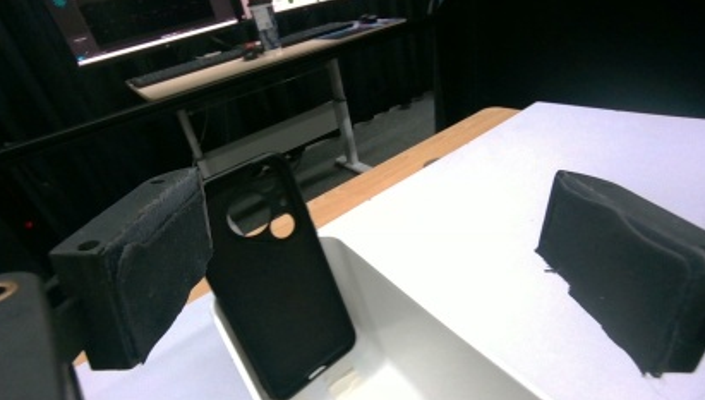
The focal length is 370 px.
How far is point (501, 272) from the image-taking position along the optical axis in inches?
13.25

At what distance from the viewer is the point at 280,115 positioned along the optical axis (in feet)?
6.84

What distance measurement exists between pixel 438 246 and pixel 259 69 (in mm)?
879

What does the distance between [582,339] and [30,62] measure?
6.584 ft

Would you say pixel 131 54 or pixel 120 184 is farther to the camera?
pixel 120 184

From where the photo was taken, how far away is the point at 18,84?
4.812ft

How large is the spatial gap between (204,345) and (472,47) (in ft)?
4.86

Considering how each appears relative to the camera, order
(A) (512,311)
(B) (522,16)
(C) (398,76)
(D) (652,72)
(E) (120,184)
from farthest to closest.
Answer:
(C) (398,76) → (E) (120,184) → (B) (522,16) → (D) (652,72) → (A) (512,311)

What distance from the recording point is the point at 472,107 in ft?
5.25

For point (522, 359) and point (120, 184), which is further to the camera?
point (120, 184)

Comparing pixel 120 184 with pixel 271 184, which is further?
pixel 120 184

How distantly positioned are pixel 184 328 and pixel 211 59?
1316 mm

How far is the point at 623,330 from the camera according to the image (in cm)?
7.4

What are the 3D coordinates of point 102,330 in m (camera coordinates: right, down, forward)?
(-0.044, 0.023, 0.063)

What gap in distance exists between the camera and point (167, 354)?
320 mm

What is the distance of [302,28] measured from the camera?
1.87m

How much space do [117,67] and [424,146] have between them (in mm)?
1615

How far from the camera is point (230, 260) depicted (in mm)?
228

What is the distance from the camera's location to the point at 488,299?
1.023 ft

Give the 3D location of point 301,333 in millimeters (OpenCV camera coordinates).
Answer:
(-36, 95, 261)

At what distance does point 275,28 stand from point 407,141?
1.14 metres

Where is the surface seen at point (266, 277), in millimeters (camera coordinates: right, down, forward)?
(-56, 51, 243)

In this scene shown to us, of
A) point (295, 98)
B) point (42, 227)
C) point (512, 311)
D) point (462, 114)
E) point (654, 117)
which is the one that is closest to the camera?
point (512, 311)
